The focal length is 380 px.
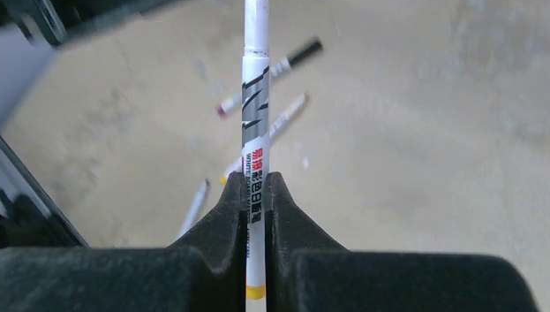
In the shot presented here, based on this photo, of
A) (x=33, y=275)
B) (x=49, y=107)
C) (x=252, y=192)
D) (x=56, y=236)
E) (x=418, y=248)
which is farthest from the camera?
(x=49, y=107)

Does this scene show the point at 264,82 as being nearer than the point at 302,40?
Yes

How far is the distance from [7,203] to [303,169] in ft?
1.45

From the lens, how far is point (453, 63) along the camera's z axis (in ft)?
1.21

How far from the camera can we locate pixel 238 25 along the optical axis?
0.48m

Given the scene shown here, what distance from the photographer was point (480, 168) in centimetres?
33.2

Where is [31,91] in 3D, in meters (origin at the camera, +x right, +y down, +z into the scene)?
(-0.407, -0.107, 0.612)

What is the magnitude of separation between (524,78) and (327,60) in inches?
7.33

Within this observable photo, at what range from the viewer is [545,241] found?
0.30 m

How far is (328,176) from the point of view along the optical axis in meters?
0.38

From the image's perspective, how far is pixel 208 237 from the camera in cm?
8.5

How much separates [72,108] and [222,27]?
26.3 cm

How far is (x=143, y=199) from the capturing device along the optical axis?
45.6 cm

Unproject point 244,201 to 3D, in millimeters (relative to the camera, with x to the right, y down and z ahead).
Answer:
(-9, 13, 111)

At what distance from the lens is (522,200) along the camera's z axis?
12.37 inches

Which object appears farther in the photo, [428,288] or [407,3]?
[407,3]

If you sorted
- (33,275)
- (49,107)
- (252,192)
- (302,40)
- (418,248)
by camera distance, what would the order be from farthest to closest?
(49,107)
(302,40)
(418,248)
(252,192)
(33,275)

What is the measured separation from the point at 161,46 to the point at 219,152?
199 millimetres

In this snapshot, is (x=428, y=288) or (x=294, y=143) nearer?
(x=428, y=288)

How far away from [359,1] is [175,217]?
12.69 inches

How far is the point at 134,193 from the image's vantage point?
46.3cm

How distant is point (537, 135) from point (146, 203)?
40.1 centimetres

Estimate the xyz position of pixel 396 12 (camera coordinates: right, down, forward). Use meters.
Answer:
(0.130, -0.153, 0.406)
